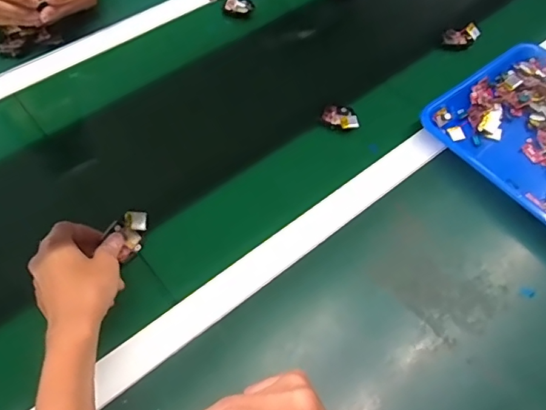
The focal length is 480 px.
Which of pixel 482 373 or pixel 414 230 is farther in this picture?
pixel 414 230

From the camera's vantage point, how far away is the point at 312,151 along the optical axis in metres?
0.633

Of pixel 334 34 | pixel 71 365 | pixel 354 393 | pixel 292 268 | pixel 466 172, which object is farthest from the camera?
pixel 334 34

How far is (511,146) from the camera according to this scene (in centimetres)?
60.4

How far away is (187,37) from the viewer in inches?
31.27

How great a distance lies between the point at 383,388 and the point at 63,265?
0.313m

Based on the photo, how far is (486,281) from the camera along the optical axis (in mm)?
507

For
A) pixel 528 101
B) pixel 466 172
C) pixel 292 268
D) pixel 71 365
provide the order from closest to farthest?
pixel 71 365
pixel 292 268
pixel 466 172
pixel 528 101

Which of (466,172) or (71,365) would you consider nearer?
(71,365)

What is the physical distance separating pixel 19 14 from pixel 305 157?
0.424 metres

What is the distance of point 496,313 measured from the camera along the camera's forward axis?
1.591ft

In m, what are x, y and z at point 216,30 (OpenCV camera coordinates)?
(-0.087, -0.273, 0.777)

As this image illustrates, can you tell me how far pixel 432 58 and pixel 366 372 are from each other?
1.583ft

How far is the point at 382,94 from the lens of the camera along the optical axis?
67.6cm

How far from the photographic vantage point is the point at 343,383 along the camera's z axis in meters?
0.448

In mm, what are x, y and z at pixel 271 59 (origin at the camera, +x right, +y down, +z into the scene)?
(-1, -515, 1748)

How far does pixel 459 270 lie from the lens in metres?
0.516

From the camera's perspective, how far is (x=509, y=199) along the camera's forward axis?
0.545 m

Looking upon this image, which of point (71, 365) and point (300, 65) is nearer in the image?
point (71, 365)

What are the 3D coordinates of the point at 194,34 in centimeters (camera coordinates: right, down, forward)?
(-12.3, -27.2, 79.5)

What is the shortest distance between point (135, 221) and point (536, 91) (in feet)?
1.785

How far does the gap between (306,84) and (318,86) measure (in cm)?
4.5

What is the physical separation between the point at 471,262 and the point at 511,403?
0.151 m
